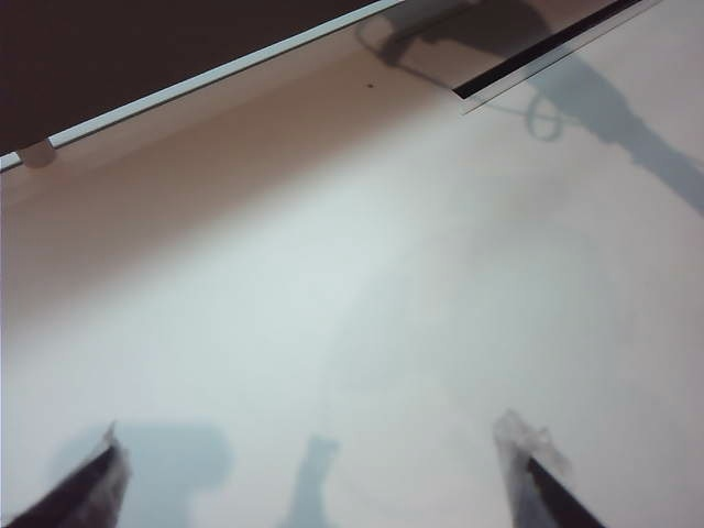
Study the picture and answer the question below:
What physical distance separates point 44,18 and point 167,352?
21.0cm

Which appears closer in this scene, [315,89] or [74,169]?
[74,169]

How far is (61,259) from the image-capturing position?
32.9 centimetres

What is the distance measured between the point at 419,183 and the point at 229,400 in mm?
214

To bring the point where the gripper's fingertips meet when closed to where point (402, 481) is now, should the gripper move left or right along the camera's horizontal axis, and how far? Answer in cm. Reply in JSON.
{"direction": "right", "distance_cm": 3.2}

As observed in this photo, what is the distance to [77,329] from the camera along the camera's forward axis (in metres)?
0.306

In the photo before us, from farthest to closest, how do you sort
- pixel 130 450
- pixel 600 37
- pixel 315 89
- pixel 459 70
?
pixel 600 37 > pixel 459 70 > pixel 315 89 > pixel 130 450

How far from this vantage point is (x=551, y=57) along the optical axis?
0.487m

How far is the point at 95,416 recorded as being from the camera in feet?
0.927

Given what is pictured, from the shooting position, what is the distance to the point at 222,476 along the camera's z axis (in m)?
0.273

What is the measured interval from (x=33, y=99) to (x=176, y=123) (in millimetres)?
99

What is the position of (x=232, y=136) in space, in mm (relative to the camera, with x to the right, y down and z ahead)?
(-102, -102, 397)

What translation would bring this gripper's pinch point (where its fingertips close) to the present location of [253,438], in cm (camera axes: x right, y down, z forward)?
(-5.2, 6.0, 19.0)

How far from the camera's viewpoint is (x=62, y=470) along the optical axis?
0.267 metres

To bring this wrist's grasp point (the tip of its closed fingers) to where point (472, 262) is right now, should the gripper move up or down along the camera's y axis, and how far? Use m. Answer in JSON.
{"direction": "up", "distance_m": 0.040}

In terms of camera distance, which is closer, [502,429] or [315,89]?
[502,429]

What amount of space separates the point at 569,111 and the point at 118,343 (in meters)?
0.409

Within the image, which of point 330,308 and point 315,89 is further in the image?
point 315,89

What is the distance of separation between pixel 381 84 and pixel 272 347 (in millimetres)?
260

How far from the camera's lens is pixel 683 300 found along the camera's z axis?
36.0 cm

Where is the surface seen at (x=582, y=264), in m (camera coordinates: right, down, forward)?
(0.162, -0.001, 0.367)

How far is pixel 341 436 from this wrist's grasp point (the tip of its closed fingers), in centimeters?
20.4

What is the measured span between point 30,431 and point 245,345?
123 mm

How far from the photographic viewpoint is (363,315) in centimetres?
33.0

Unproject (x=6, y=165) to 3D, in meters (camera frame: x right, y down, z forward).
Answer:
(-0.255, -0.072, 0.359)

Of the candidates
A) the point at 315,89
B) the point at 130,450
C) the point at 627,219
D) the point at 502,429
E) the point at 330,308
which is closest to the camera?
the point at 130,450

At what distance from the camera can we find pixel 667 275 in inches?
14.58
